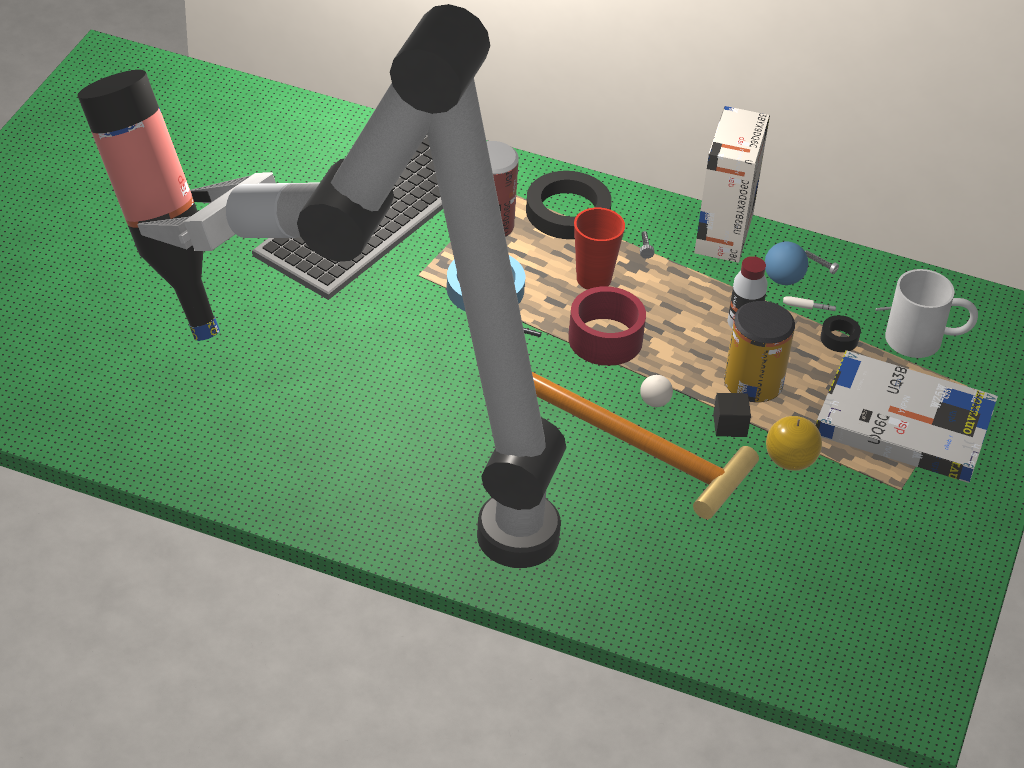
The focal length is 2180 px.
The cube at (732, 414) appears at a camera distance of 2.62 m.
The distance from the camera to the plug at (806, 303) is 2.81 m.
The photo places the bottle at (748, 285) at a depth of 2.73 m.
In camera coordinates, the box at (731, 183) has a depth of 2.79 m.
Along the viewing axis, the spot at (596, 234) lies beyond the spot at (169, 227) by 0.54 m.
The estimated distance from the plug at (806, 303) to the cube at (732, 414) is 0.26 m.
